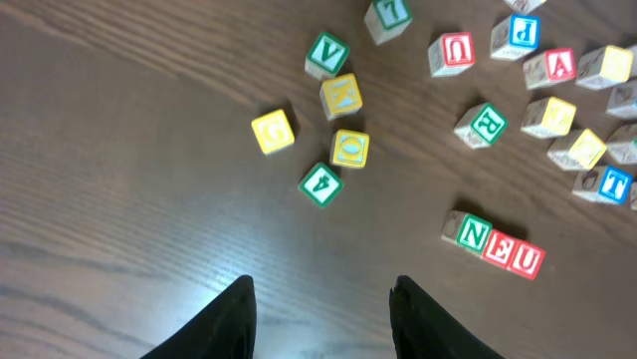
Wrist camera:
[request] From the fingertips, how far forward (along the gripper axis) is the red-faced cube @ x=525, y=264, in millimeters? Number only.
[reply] 170
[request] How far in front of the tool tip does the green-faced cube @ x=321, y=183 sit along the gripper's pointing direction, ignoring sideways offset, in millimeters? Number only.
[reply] 186
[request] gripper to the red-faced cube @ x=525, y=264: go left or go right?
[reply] right
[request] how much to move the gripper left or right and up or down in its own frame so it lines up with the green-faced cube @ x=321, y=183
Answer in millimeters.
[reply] right 1 and down 57
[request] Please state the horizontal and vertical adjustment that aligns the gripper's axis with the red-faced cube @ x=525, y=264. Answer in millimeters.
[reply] right 196 and down 136
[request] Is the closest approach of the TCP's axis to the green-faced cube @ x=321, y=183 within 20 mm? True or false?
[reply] False.
